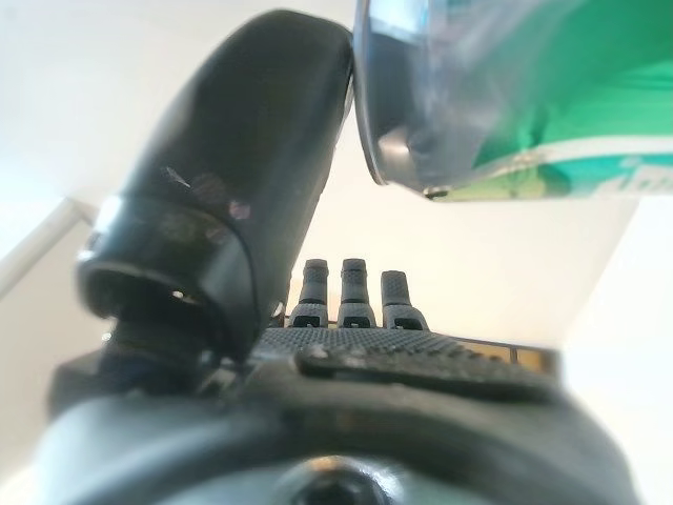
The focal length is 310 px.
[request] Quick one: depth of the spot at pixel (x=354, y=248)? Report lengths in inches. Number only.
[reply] 16.8
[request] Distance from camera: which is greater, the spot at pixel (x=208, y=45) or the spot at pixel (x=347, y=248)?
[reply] spot at pixel (x=347, y=248)
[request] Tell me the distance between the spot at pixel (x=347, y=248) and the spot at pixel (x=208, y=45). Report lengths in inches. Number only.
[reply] 10.7
